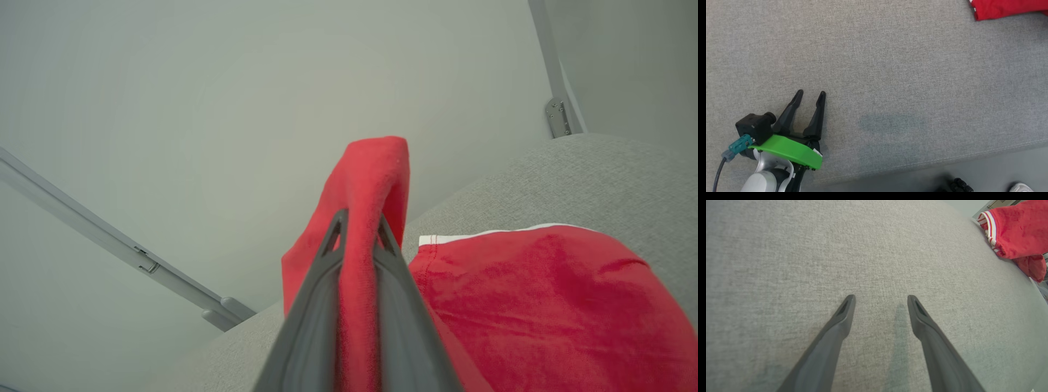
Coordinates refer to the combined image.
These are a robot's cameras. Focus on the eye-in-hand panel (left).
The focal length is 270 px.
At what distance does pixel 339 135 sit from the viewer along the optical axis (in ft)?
1.69

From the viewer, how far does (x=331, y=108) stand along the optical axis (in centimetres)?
48.7

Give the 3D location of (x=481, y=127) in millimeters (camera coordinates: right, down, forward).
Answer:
(267, -134, 531)

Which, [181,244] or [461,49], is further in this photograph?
[181,244]

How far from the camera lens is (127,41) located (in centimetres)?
38.9

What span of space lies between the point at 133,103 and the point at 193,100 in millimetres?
100

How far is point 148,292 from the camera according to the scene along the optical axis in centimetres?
68.1

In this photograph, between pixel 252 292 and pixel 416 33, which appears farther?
pixel 252 292

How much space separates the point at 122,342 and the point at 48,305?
8.41 inches

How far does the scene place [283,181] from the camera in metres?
0.56

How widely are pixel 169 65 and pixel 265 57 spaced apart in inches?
6.00

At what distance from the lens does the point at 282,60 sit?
439mm

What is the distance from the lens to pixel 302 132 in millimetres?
506

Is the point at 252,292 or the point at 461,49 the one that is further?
the point at 252,292

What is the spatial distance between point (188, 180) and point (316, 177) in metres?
0.26

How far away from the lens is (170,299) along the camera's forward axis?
70.1cm

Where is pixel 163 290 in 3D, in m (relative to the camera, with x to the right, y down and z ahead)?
(-0.473, 0.245, 0.682)
